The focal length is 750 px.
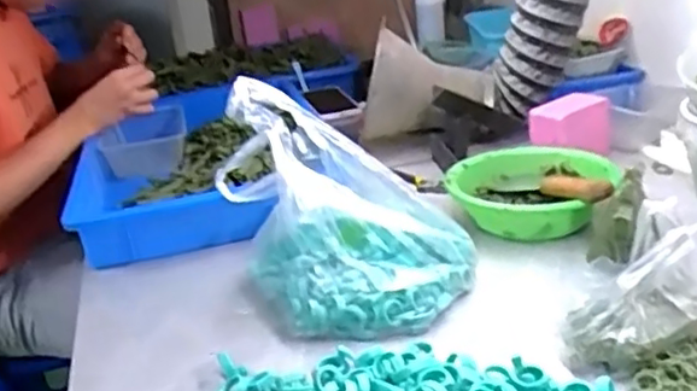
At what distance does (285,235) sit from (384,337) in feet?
0.52

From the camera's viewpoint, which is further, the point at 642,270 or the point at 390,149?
the point at 390,149

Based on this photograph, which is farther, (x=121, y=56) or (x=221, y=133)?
(x=121, y=56)

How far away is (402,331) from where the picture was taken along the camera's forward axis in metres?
0.74

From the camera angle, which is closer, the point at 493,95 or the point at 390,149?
the point at 493,95

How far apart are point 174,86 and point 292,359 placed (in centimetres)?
102.9

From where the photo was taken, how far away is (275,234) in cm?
81.9

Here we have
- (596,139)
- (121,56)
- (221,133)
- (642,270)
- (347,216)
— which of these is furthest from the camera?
(121,56)

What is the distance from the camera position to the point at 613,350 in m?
0.63

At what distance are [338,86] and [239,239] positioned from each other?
23.29 inches

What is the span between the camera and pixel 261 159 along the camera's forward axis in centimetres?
105.7

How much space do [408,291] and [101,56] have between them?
101.4 cm

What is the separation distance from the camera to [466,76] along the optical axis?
1.19m

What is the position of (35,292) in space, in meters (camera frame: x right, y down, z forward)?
(-0.493, 0.153, 1.180)

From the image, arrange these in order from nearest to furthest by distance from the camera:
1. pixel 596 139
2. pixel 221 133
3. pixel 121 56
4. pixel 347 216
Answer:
pixel 347 216
pixel 596 139
pixel 221 133
pixel 121 56

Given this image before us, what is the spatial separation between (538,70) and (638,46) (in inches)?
9.34

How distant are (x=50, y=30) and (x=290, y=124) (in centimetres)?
199.6

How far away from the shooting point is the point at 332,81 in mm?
1513

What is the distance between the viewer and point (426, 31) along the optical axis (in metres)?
1.63

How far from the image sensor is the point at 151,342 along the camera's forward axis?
805 millimetres

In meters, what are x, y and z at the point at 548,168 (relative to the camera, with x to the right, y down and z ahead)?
(0.260, -0.035, 0.986)

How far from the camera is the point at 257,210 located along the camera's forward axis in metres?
0.94

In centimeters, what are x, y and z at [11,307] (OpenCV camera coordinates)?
(-53.7, 17.8, 119.4)
